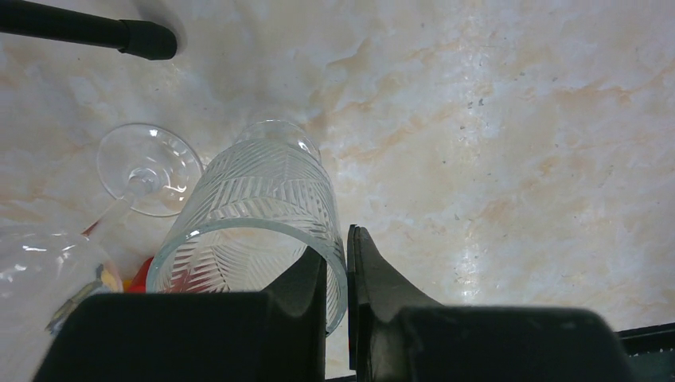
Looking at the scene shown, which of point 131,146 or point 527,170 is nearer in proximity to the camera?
point 131,146

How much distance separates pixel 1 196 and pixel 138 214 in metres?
0.087

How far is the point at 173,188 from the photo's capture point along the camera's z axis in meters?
0.234

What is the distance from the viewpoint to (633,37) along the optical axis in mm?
202

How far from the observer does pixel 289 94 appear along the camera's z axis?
208 mm

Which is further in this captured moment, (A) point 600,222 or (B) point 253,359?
(A) point 600,222

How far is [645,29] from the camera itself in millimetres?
200

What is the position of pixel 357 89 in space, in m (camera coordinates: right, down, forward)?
(0.009, -0.062, 0.209)

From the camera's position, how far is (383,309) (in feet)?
0.211

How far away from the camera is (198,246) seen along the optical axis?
0.131m

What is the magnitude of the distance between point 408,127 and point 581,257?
19.8 cm

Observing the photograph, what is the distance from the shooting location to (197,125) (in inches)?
8.45

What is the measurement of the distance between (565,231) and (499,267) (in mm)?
58

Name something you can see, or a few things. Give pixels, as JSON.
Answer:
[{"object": "stemmed wine glass", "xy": [150, 169]}, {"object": "patterned glass", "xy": [255, 199]}]

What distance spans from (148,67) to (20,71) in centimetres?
7.1

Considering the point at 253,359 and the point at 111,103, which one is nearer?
the point at 253,359

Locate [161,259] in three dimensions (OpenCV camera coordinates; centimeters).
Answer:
(-5.8, 2.2, 10.9)

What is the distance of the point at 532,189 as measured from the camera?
0.826ft
